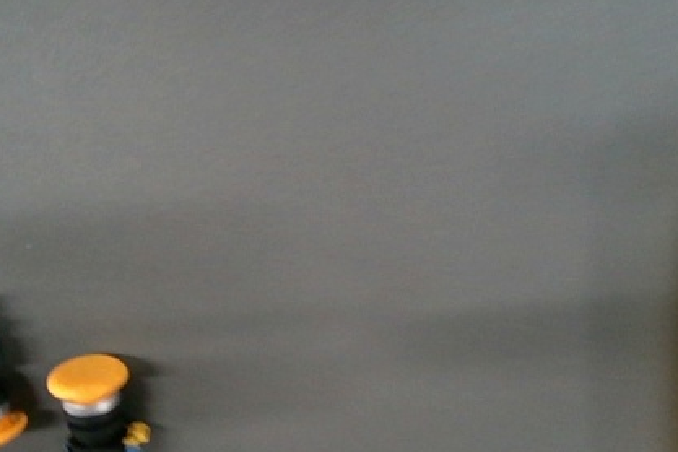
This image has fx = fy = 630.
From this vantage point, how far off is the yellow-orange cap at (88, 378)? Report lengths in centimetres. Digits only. 31.6
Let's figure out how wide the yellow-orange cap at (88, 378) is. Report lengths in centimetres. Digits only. 4.1
